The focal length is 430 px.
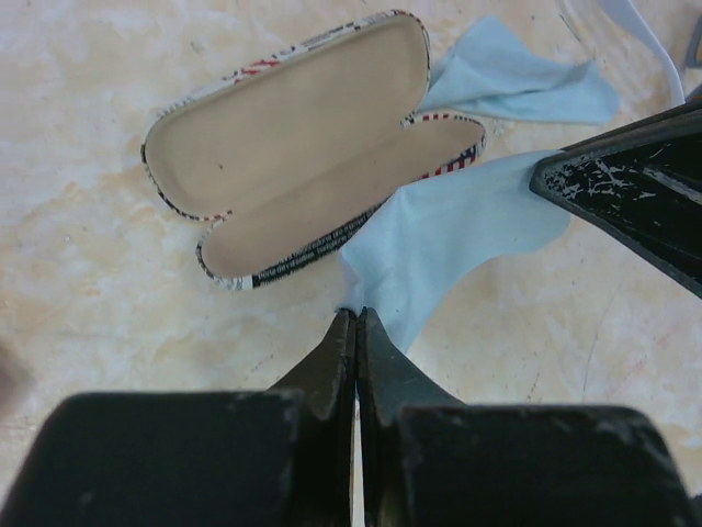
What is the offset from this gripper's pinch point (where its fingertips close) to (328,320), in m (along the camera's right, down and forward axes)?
(-0.016, 0.012, 0.088)

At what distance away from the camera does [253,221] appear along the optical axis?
0.763 feet

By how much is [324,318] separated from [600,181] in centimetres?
15.0

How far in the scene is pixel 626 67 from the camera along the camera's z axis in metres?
0.310

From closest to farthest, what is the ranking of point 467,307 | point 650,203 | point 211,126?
point 650,203, point 211,126, point 467,307

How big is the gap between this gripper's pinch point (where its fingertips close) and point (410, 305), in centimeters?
2.0

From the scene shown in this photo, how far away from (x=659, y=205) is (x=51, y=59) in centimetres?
27.9

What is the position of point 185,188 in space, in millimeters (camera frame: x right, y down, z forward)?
(-86, -38, 215)

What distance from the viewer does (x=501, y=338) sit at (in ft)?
0.855

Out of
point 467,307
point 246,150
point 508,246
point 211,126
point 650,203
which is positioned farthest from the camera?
point 467,307

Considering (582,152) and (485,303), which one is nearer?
(582,152)

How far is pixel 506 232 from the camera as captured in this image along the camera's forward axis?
0.541 ft

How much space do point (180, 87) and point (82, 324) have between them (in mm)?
134

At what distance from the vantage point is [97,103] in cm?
22.1

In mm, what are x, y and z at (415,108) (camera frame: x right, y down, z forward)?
(35, -94, 257)

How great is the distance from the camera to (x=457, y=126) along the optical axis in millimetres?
236

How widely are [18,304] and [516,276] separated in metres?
0.270

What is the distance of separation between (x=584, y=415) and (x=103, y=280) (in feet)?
0.756

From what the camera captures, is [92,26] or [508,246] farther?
[92,26]

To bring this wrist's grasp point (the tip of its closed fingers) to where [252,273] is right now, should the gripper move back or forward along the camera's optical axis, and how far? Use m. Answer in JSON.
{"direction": "forward", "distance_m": 0.031}

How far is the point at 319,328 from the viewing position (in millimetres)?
235

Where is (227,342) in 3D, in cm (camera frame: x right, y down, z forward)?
(-6.7, 4.1, 22.3)

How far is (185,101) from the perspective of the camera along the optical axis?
18.2cm

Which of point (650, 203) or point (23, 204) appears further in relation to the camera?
point (23, 204)

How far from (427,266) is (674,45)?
0.319 metres

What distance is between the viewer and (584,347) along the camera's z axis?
0.274 metres

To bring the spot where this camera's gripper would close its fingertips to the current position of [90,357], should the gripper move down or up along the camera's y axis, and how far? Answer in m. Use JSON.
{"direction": "down", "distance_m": 0.026}
